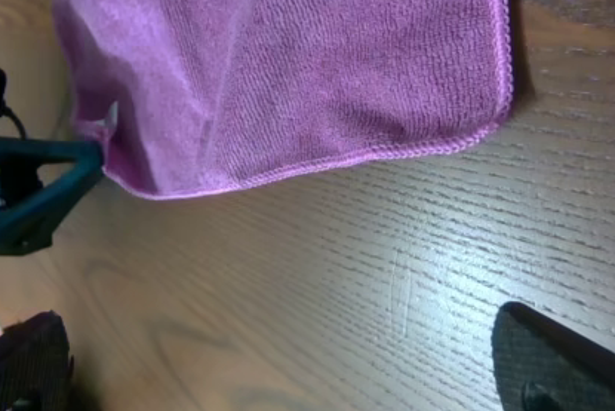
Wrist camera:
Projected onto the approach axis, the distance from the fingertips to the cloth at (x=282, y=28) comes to 14.5 centimeters.
